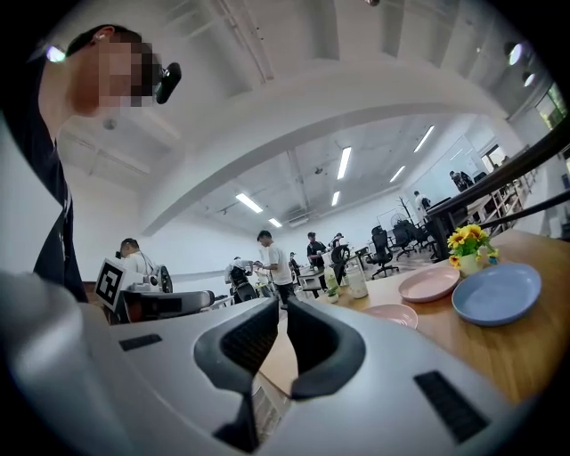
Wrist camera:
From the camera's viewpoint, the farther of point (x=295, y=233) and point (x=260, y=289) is point (x=295, y=233).
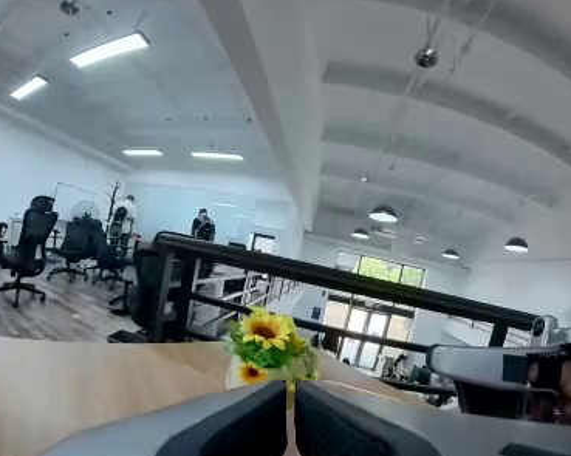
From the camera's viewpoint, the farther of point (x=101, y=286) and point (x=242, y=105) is point (x=242, y=105).
